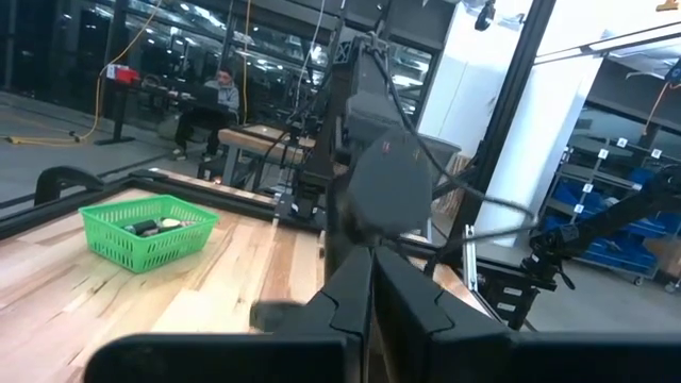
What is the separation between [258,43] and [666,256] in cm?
544.1

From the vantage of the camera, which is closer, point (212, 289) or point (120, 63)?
point (212, 289)

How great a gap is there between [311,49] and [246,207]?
3308 millimetres

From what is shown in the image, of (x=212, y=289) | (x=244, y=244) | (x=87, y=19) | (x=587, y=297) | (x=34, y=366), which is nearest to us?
(x=34, y=366)

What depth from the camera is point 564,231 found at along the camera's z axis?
803 mm

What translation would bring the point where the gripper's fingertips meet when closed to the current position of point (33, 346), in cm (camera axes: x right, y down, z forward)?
(-28.0, 11.3, 18.8)

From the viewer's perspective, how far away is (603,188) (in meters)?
3.996

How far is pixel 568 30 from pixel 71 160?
4908 millimetres

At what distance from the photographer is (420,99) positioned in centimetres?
401.8

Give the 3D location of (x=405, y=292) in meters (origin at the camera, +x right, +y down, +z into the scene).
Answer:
(0.013, 0.020, 0.072)

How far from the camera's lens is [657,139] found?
12.643 ft

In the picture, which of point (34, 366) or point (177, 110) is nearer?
point (34, 366)

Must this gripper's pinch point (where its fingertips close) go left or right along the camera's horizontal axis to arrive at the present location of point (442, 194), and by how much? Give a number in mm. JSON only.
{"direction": "right", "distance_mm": 213}

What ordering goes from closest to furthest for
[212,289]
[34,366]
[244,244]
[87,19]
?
[34,366], [212,289], [244,244], [87,19]

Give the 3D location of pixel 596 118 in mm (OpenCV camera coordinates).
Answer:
(2932, -882, 3937)

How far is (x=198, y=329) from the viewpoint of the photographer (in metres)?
0.375

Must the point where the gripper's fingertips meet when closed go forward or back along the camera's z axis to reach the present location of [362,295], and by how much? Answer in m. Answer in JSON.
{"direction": "back", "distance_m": 0.040}

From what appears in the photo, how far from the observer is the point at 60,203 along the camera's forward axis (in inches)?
20.91

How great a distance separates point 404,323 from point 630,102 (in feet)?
16.856

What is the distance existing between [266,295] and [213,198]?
1.197 ft

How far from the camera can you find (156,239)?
0.446 meters

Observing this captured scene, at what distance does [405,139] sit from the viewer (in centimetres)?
27.0

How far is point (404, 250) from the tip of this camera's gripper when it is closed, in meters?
0.717

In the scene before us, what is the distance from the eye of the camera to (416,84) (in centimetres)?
399.7

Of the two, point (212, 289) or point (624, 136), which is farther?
point (624, 136)

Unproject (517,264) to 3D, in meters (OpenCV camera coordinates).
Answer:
(0.466, 0.185, 0.912)

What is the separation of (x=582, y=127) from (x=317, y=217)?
4357 mm
